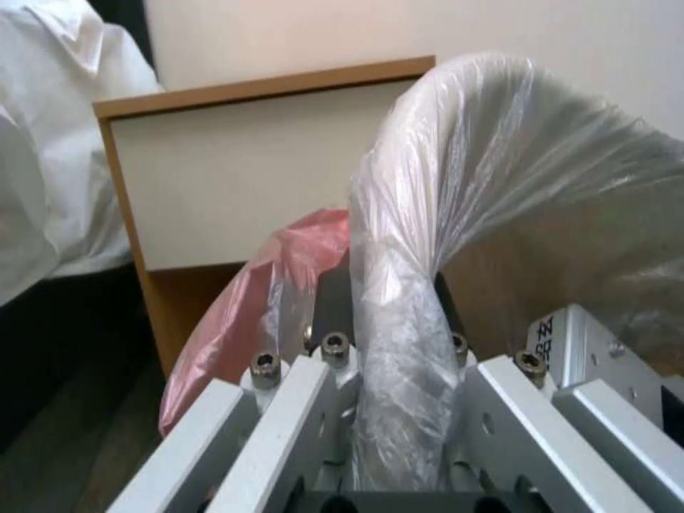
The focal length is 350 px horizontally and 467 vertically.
(1) Taking 100 cm as the threshold, is point <179, 279> beyond it from the camera? Reply YES or NO.
Solution: NO
(2) Taking 100 cm as the threshold, is point <214, 40> beyond it from the camera? Reply YES or NO.
Solution: NO
(3) Taking 200 cm as the threshold, is point <279, 64> beyond it from the camera? Reply YES or NO.
Solution: NO
(4) Taking 90 cm as the threshold, is point <241, 95> beyond it from the camera? Reply YES or NO.
Solution: NO
(5) Taking 69 cm as the threshold, is point <74, 154> beyond it from the camera? Reply YES or NO.
Solution: NO
(6) Taking 80 cm as the threshold, is point <212, 135> beyond it from the camera? Reply YES or NO.
Solution: NO
